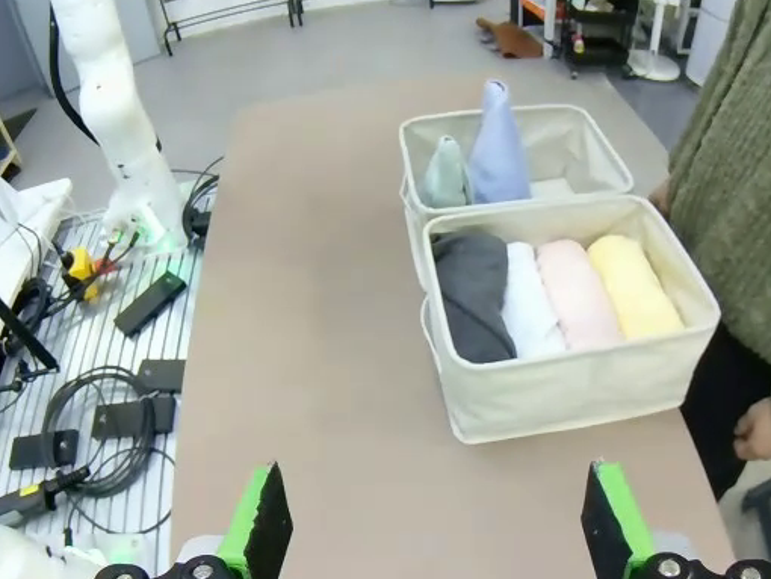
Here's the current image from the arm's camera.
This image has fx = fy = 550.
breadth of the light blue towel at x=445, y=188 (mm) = 50
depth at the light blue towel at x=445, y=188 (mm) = 639
